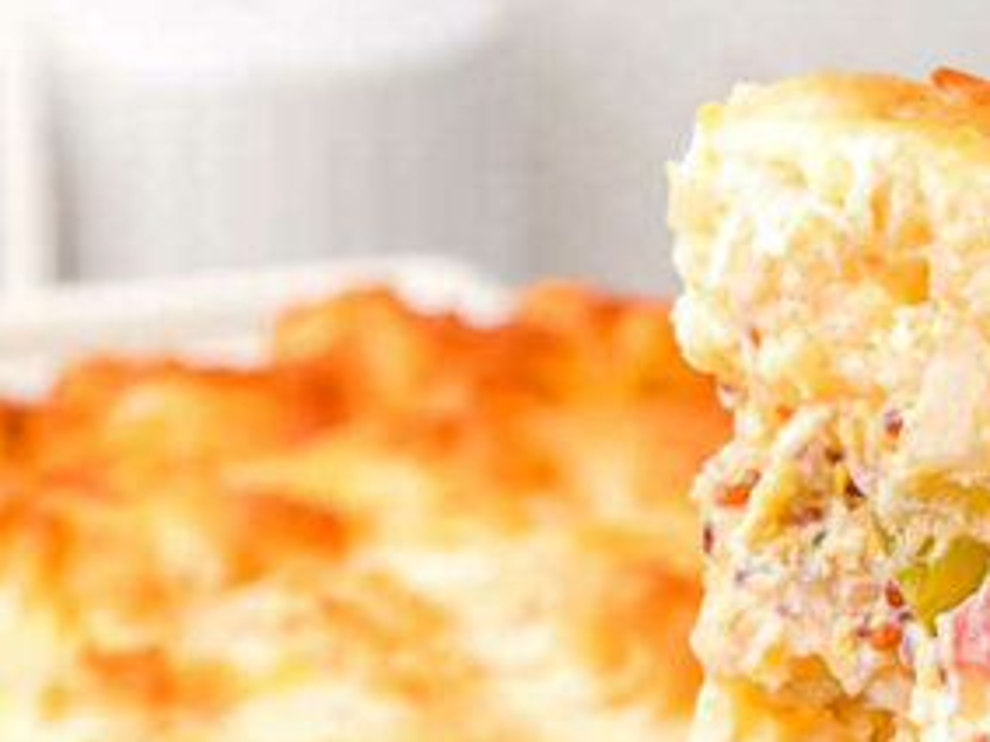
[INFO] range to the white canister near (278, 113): 84.0 centimeters.
